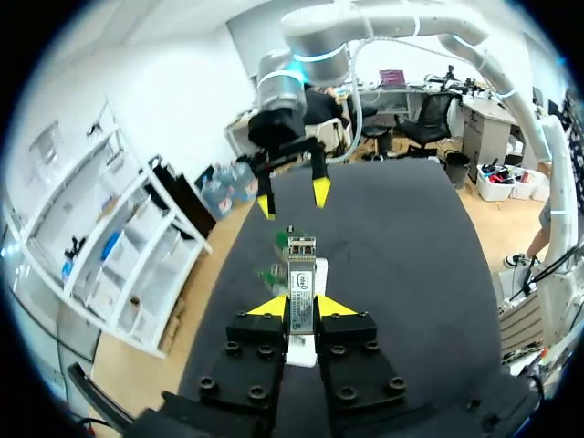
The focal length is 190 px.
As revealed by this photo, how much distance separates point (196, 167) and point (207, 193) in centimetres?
57.6

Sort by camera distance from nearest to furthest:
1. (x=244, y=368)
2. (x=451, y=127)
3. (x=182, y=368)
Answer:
(x=244, y=368) → (x=182, y=368) → (x=451, y=127)

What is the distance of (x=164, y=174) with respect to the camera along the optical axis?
1.513 meters

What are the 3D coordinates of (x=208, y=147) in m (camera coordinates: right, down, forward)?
(-1.275, -1.045, 2.282)

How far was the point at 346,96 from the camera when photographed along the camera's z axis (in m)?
1.875

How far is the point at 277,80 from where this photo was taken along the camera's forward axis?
0.960 ft

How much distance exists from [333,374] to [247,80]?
388.7 centimetres

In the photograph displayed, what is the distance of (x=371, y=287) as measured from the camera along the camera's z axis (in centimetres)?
34.9

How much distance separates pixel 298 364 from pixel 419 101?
2868mm

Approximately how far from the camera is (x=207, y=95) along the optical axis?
206.5 cm

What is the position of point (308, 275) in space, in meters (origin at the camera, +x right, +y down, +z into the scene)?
(0.005, 0.032, 0.115)

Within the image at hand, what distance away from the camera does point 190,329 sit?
1.169 m

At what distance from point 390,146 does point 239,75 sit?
2761 millimetres

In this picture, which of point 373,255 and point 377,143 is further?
point 377,143

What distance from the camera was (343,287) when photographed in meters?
0.370

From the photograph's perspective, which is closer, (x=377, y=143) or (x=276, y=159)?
(x=276, y=159)

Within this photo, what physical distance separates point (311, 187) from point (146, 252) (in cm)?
129.9

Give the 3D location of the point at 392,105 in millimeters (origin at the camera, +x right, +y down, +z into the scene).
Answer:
(1272, -1634, 2075)

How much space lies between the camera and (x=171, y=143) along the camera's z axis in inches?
68.11

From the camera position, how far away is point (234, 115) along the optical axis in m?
2.621

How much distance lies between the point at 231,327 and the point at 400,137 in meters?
2.887

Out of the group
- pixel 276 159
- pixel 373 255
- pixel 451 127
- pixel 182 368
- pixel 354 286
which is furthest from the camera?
pixel 451 127

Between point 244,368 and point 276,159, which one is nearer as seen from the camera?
point 244,368
